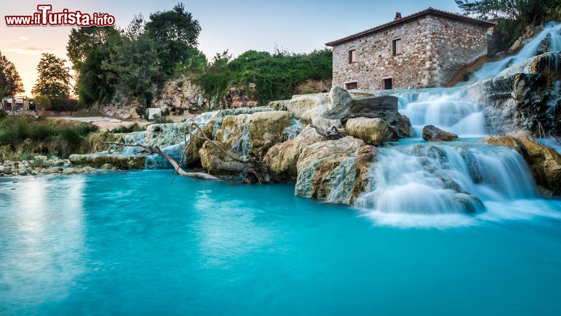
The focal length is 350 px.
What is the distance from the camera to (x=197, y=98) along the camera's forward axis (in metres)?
25.2

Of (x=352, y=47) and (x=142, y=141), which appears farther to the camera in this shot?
(x=352, y=47)

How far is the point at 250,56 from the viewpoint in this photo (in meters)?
26.0

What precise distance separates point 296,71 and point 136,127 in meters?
11.1

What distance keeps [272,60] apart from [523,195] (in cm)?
2026

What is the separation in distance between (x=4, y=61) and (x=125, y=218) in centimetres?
4916

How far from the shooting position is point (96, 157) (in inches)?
494

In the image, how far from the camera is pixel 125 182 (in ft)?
31.2

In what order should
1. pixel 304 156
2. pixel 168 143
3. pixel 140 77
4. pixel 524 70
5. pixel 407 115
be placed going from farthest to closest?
pixel 140 77 > pixel 168 143 > pixel 407 115 > pixel 524 70 > pixel 304 156

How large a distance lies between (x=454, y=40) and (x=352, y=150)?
13724 mm

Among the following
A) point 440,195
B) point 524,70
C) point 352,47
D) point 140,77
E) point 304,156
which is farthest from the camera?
point 140,77

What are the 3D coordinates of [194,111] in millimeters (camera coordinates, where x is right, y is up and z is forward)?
(-6237, 3372, 25328)

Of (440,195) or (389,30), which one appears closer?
(440,195)

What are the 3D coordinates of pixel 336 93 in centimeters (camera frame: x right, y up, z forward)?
(160, 185, 1005)

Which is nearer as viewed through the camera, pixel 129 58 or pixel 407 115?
pixel 407 115

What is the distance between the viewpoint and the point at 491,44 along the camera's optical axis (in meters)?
19.6

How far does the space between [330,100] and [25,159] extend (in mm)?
11471

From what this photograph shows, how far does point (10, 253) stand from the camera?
418 centimetres

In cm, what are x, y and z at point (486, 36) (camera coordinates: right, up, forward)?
(1136, 668, 1927)

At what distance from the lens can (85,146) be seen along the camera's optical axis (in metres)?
14.9

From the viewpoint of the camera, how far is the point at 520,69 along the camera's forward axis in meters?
10.1

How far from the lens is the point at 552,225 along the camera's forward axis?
4.79 meters

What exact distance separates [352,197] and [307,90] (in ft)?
57.4
